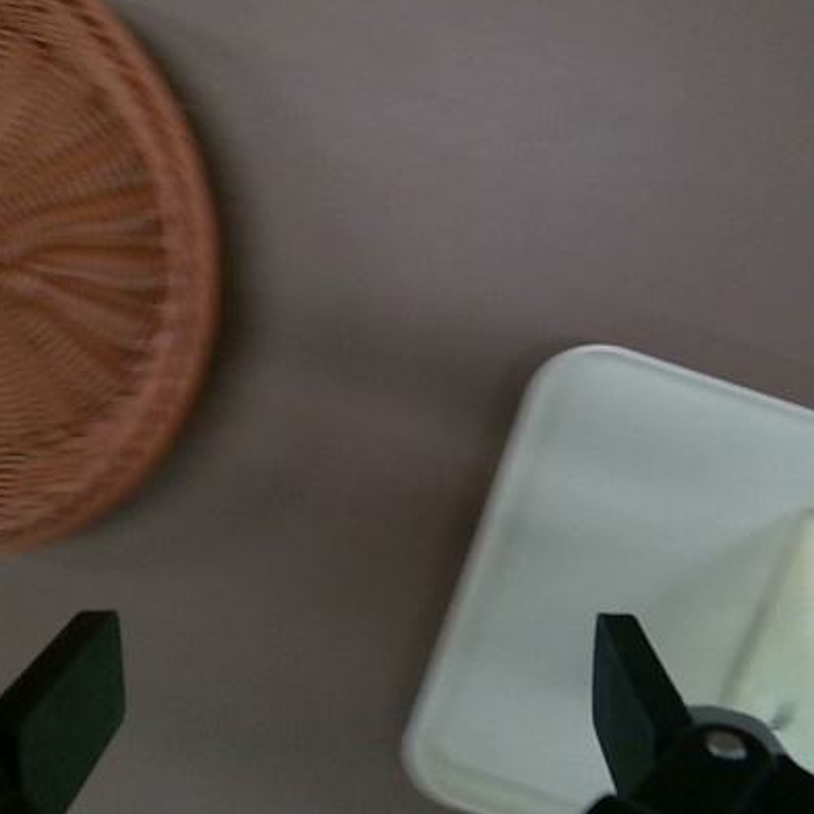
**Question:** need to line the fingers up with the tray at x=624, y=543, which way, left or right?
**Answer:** Right

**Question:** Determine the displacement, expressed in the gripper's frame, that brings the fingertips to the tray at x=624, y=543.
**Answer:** Right: 11.5 centimetres, then down: 7.7 centimetres, then forward: 23.1 centimetres

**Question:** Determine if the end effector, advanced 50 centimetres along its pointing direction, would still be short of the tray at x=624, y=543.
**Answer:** No

